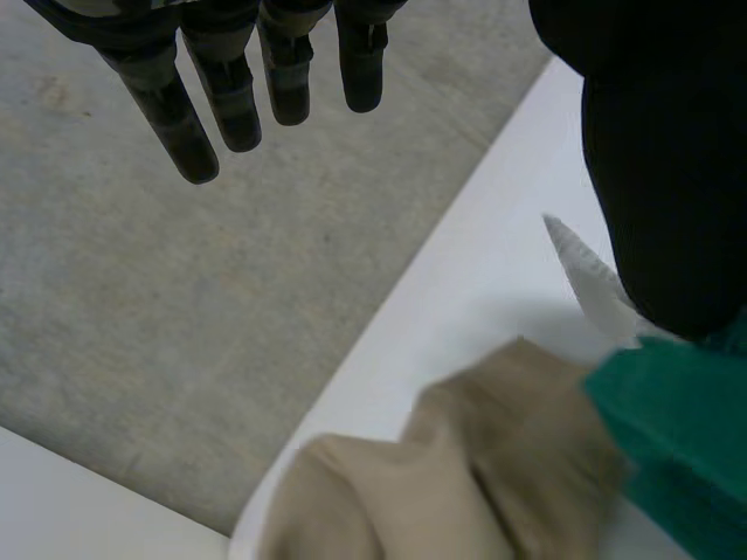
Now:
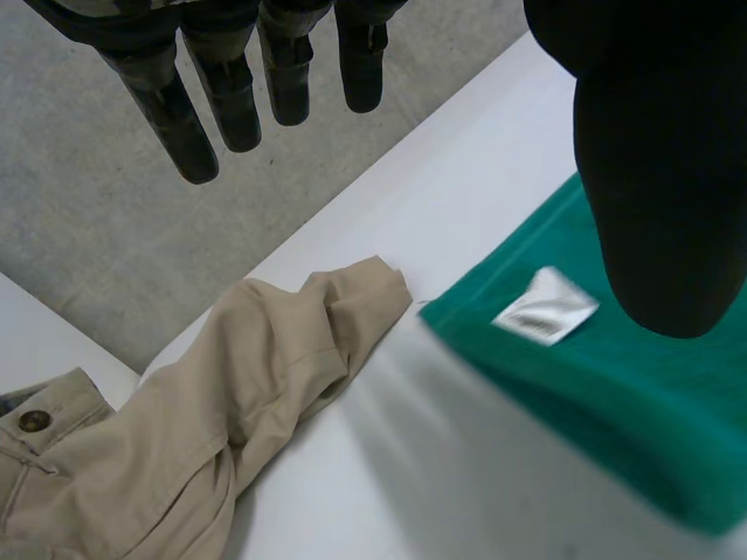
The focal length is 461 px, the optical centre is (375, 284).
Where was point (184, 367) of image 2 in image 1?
out of view
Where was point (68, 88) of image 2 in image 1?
[84, 220]
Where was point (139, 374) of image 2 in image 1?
[228, 537]
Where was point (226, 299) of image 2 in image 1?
[287, 495]
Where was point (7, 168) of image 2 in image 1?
[38, 328]
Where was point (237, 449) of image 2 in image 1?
out of view
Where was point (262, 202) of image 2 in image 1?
[327, 290]
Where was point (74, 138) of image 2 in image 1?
[100, 274]
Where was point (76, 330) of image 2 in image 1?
[145, 499]
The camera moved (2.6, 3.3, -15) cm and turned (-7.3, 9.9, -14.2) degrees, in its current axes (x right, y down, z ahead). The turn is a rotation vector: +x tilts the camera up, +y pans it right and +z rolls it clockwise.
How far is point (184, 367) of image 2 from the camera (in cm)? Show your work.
Match in image 1: out of view, so can't triangulate
Depth ≈ 28.2 cm
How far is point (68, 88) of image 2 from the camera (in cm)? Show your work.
Match in image 1: (84, 220)
Lens distortion: small
Corrected for the turn = (84, 220) rotated by (7.3, -9.9, 14.2) degrees = (-18, 51)
Disparity in x = -18 - 68 = -86 px
Pixels from centre = -18 - 375 = -393 px
Depth = (focal length * move right - pixels from centre * move ahead) / disparity = (461 * 2.6 - (-393) * (-15)) / (-86) = (1198.6 - 5895) / (-86) = -4696.4 / (-86) = 54.6 cm
